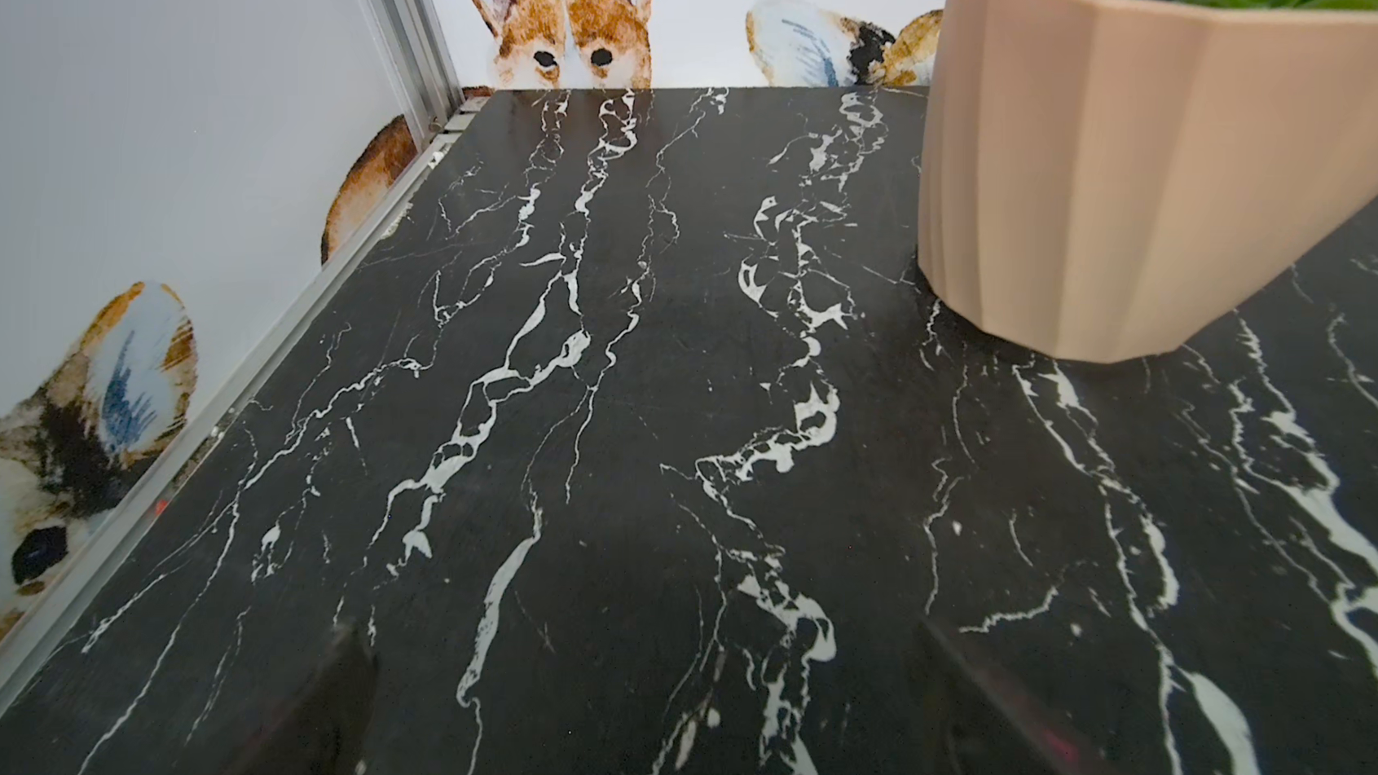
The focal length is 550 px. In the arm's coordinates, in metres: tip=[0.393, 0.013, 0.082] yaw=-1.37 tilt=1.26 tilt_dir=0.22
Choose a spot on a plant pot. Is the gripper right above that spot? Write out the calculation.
Plant pot: pixel (1154, 143)
Spot straight below the gripper: (670, 743)
Gap right in the picture: about 0.134 m
Gap up in the picture: about 0.099 m
Picture right, in the arm's axes = (cos(yaw), sin(yaw)) = (cos(-1.37), sin(-1.37)) = (0.199, -0.980)
Picture up, in the arm's axes = (-sin(yaw), cos(yaw)) = (0.980, 0.199)
Move = gap right * picture right + gap up * picture up = 0.134 * (0.199, -0.980) + 0.099 * (0.980, 0.199) = (0.124, -0.112) m
Target = tip + move = (0.393, 0.013) + (0.124, -0.112) = (0.517, -0.099) m
Length of the move = sqrt(0.124^2 + (-0.112)^2) = 0.167 m
Lined up (within 0.02 m)? 0.167 >= 0.02, so no
